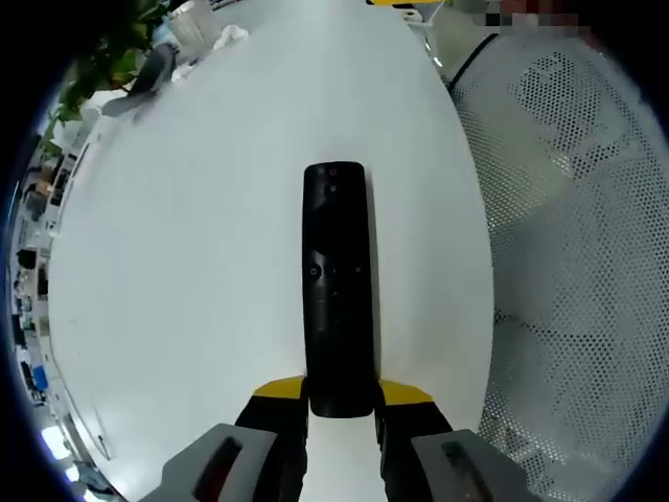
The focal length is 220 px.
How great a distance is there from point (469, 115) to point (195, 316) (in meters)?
0.275

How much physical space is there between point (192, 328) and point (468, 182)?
0.224 meters

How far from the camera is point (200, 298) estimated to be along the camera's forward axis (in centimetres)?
13.1

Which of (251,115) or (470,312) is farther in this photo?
(251,115)

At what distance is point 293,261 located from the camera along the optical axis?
13.0 cm

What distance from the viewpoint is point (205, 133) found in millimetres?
148

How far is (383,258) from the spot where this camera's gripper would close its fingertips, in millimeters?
61

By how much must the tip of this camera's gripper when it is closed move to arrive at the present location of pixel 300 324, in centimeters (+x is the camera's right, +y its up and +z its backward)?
(-2.5, 1.8, -0.2)

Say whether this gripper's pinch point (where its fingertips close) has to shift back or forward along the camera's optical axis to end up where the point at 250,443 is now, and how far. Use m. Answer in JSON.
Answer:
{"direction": "back", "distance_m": 0.078}

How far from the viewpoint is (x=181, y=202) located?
0.141m

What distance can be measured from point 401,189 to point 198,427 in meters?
0.247

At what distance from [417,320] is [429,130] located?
0.138 m

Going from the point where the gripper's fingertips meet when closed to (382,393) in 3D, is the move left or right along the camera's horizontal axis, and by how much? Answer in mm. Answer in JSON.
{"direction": "right", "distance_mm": 18}

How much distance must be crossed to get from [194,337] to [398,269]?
15.0 centimetres

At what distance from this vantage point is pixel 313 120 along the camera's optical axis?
14.1 centimetres

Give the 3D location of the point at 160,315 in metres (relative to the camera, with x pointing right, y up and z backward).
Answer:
(-0.154, -0.038, -0.132)

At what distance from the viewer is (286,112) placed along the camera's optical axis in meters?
0.144

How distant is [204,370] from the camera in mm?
125

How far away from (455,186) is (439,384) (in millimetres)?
130

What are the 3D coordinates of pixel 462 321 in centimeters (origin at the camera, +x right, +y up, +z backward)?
(7.2, -3.2, -12.1)

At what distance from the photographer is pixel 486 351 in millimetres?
118

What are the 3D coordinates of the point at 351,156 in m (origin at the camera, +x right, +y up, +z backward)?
(0.003, 0.076, -0.136)

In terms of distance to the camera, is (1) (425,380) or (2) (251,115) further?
(2) (251,115)

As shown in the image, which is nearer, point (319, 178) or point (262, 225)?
point (319, 178)

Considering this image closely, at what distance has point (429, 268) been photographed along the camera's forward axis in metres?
0.126
